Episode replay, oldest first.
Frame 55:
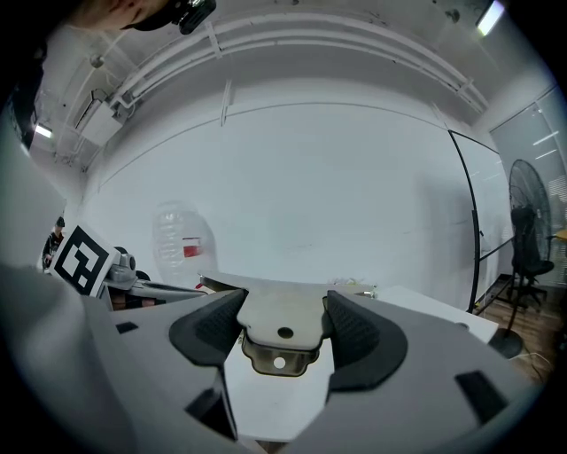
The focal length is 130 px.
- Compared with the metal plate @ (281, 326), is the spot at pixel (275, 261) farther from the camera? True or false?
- True.
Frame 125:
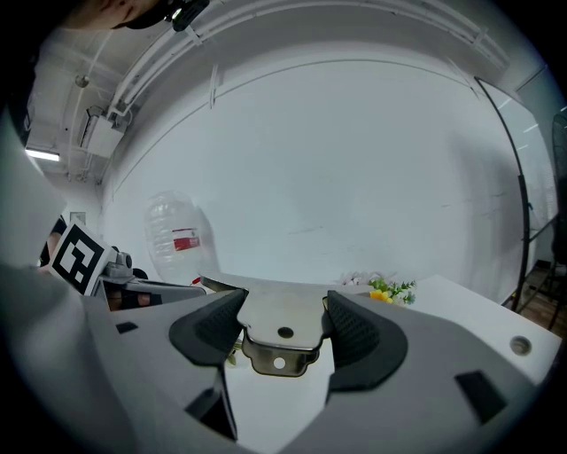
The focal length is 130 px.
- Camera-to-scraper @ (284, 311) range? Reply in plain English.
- 8.1 cm.
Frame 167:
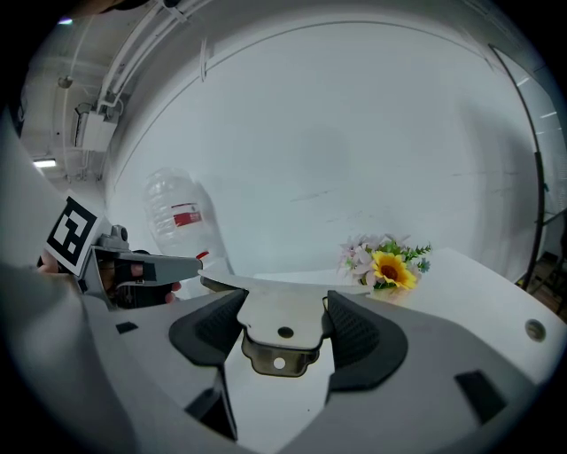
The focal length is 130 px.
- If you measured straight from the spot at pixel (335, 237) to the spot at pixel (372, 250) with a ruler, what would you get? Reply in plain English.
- Estimated: 28.1 cm.
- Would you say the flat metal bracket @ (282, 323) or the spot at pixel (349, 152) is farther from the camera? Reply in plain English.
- The spot at pixel (349, 152) lies farther out.
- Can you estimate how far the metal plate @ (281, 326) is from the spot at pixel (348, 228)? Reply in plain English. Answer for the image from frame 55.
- About 78.4 cm, straight-line.
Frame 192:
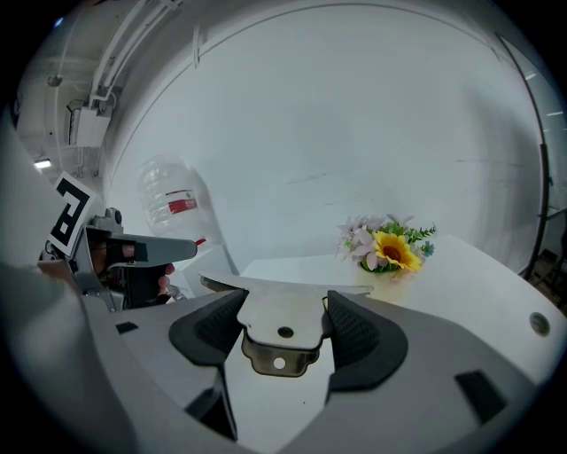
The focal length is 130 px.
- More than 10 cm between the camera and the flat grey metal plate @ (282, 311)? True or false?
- False.
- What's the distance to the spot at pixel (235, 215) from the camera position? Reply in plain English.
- Roughly 65.3 cm from the viewpoint.
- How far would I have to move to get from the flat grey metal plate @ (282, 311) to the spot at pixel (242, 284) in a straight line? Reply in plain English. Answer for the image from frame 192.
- Looks like 4.0 cm.
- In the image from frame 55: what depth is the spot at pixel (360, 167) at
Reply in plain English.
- Estimated at 79.2 cm.
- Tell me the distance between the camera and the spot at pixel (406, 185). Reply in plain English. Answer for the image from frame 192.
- Roughly 41.1 cm from the viewpoint.
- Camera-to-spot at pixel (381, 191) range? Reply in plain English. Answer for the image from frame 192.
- About 44.8 cm.
